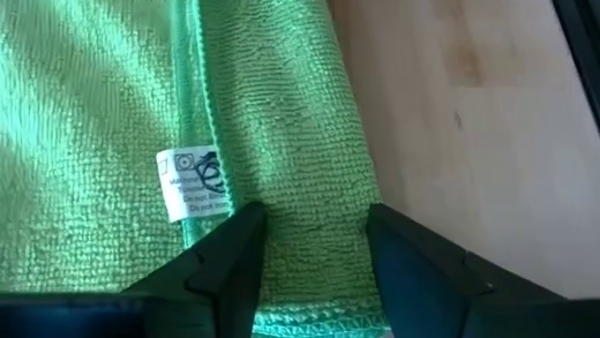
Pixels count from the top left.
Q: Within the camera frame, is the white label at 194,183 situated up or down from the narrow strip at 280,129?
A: down
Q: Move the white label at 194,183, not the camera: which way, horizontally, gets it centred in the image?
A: right
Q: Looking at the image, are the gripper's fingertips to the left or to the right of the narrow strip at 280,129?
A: right
